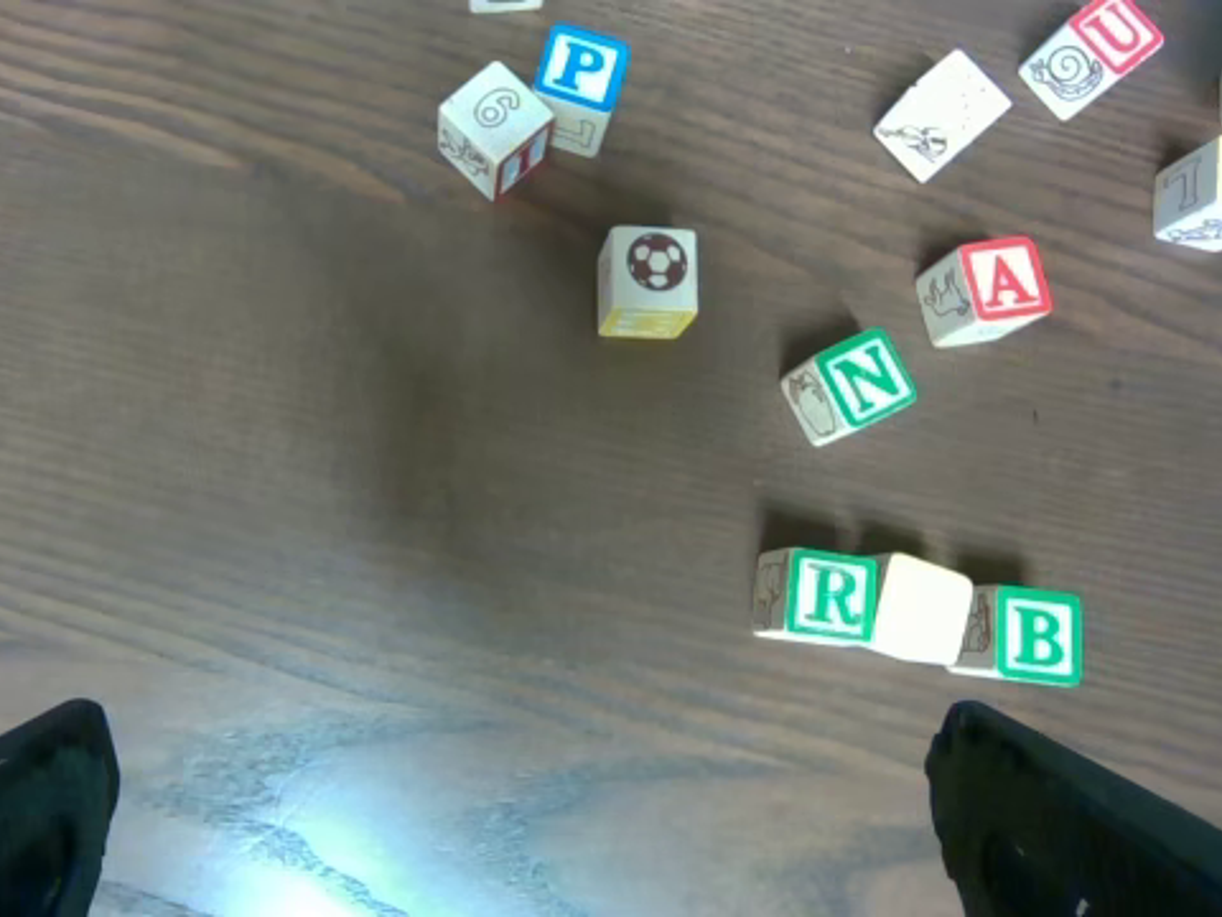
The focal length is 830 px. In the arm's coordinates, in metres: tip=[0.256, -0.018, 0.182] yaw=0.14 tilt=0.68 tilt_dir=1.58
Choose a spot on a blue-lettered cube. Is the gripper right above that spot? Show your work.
Blue-lettered cube: at (586, 59)
Where the gripper would land: (451, 677)
Gap right in the picture ≈ 0.042 m
Gap up in the picture ≈ 0.216 m
Picture right, in the arm's axes = (cos(yaw), sin(yaw)) = (cos(0.14), sin(0.14)) = (0.990, 0.140)
Picture up, in the arm's axes = (-sin(yaw), cos(yaw)) = (-0.140, 0.990)
Move = gap right * picture right + gap up * picture up = 0.042 * (0.990, 0.140) + 0.216 * (-0.140, 0.990) = (0.011, 0.220) m
Target = tip + move = (0.256, -0.018) + (0.011, 0.220) = (0.267, 0.202) m
Distance to move = sqrt(0.011^2 + 0.220^2) = 0.220 m
Lined up (within 0.02 m)? 0.220 >= 0.02, so no
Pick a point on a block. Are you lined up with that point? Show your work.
Block: at (948, 110)
Where the gripper would land: (451, 677)
Gap right in the picture ≈ 0.178 m
Gap up in the picture ≈ 0.207 m
Picture right, in the arm's axes = (cos(yaw), sin(yaw)) = (cos(0.14), sin(0.14)) = (0.990, 0.140)
Picture up, in the arm's axes = (-sin(yaw), cos(yaw)) = (-0.140, 0.990)
Move = gap right * picture right + gap up * picture up = 0.178 * (0.990, 0.140) + 0.207 * (-0.140, 0.990) = (0.147, 0.230) m
Target = tip + move = (0.256, -0.018) + (0.147, 0.230) = (0.403, 0.212) m
Distance to move = sqrt(0.147^2 + 0.230^2) = 0.273 m
Lined up (within 0.02 m)? 0.273 >= 0.02, so no
